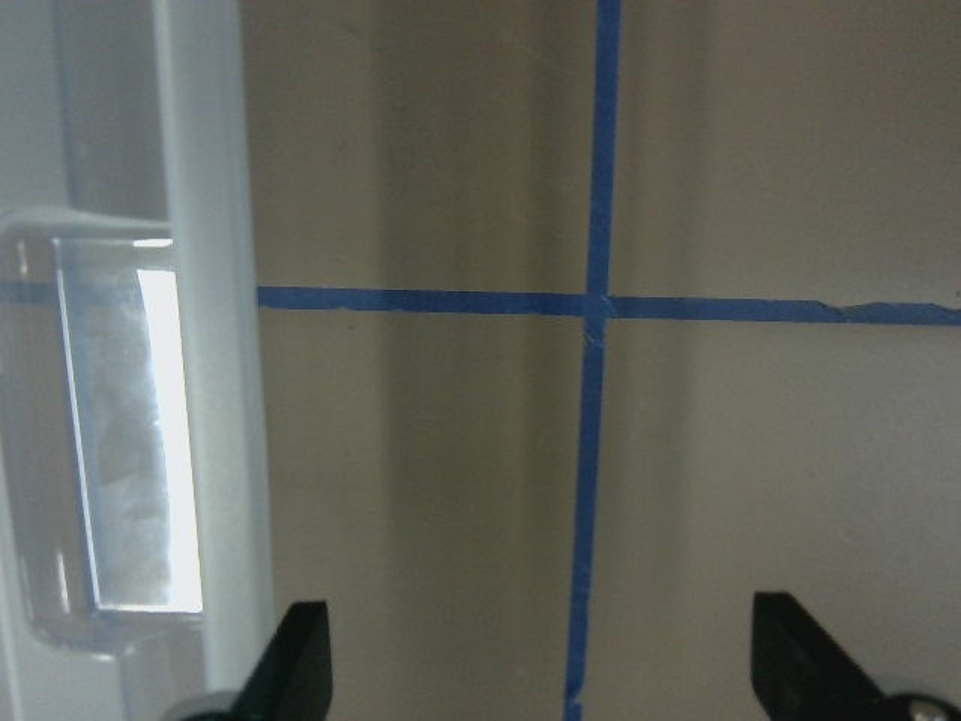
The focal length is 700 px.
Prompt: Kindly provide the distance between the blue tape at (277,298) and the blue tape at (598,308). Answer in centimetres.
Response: 14.6

